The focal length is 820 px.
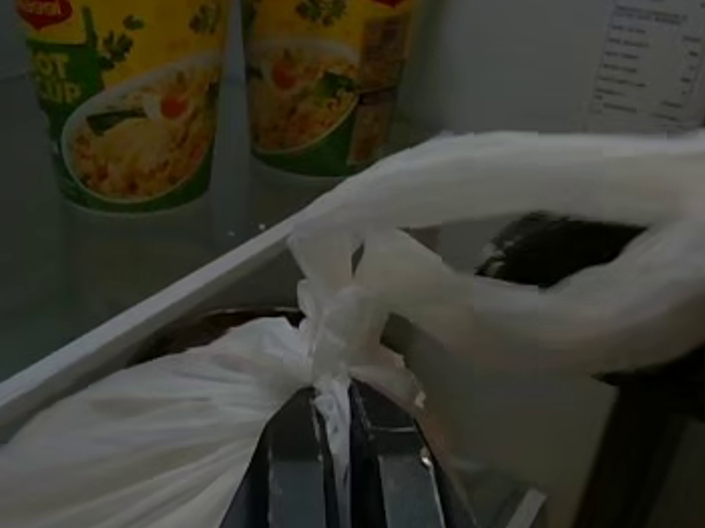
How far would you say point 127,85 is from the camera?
305 millimetres

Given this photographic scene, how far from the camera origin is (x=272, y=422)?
10.2 cm

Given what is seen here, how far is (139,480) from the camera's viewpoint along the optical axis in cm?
12.0

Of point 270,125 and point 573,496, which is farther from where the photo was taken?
point 573,496

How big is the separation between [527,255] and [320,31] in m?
0.258

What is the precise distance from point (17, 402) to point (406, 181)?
173 mm

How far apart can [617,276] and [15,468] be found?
0.098 m

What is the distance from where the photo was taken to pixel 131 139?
317 mm

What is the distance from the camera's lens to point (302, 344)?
122 mm

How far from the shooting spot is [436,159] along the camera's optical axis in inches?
4.34

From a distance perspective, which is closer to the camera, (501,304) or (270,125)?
(501,304)

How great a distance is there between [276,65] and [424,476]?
0.303 metres

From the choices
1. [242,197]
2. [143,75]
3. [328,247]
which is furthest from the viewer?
[242,197]

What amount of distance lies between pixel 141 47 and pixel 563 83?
22.8cm

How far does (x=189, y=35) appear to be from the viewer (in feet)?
1.012

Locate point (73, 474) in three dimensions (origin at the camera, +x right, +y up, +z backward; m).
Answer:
(-0.044, -0.033, -0.124)

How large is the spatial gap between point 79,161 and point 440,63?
21.8 centimetres

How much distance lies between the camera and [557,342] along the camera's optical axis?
3.98 inches

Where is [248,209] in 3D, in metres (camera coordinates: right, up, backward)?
(-0.050, 0.026, -0.387)

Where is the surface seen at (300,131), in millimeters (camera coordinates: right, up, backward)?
(-25, 61, -375)

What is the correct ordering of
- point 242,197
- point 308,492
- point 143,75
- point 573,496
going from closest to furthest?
point 308,492, point 143,75, point 242,197, point 573,496

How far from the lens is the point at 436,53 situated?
1.499 feet
